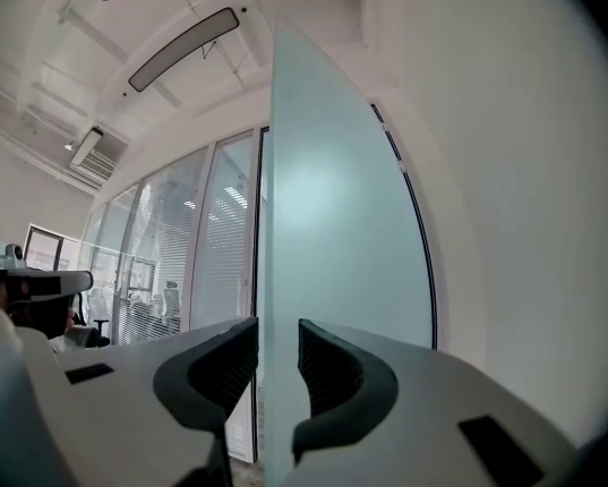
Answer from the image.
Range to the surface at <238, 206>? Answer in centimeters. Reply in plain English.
About 102.0 centimeters from the camera.
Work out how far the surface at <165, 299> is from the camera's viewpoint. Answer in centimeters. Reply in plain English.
Roughly 96.0 centimeters from the viewpoint.
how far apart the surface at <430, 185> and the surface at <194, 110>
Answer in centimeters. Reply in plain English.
Best guess: 262.3 centimeters.
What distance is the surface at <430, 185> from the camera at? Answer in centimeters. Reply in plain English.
I'd estimate 79.2 centimeters.
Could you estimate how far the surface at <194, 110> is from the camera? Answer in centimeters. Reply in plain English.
156.4 centimeters, roughly.
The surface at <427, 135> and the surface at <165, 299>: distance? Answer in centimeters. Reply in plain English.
~207.4 centimeters
